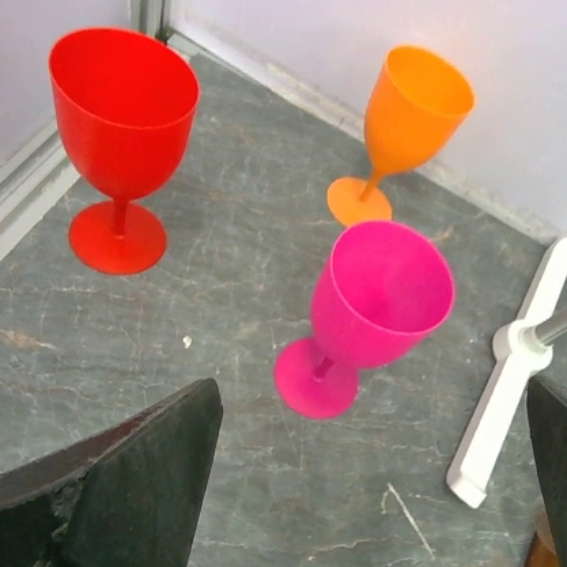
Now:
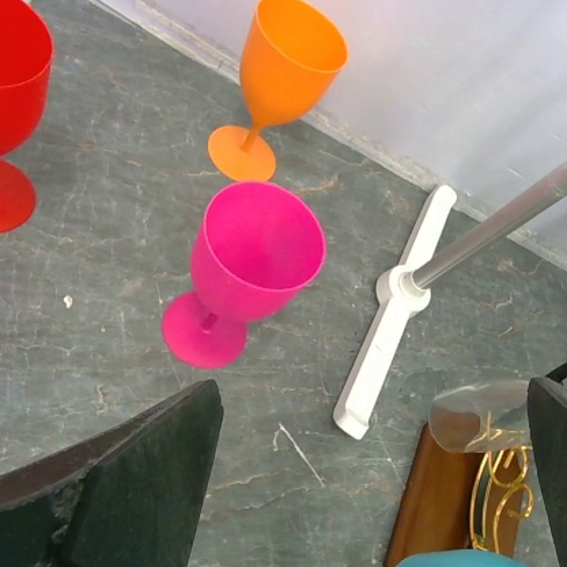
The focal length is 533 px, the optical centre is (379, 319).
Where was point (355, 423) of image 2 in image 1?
[471, 489]
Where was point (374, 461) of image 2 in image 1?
[490, 535]
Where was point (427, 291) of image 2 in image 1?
[549, 349]
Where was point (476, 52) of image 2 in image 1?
out of view
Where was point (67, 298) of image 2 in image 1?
[186, 338]
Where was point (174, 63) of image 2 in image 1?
[299, 120]
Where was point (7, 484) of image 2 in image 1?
on the gripper
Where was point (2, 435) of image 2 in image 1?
hidden
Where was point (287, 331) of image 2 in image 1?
[399, 384]
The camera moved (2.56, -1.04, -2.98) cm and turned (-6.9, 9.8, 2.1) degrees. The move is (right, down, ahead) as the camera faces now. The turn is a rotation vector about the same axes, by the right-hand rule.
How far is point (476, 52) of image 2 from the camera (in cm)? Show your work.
Match in image 1: out of view, so can't triangulate
Estimated depth ≈ 54.9 cm
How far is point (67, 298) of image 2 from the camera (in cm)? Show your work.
Match in image 1: (186, 338)
Lens distortion: small
With the camera's turn undone = (186, 338) rotated by (6.9, -9.8, -2.1) degrees = (74, 282)
Shift in y = 282 - 298 = -16 px
Pixels from centre = 282 - 319 = -37 px
Depth = (focal length × move down - pixels from centre × move ahead) / shift = (533 × (-1.04) - (-37) × (-2.98)) / (-16) = (-554.32 - 110.26) / (-16) = -664.58 / (-16) = 41.5 cm
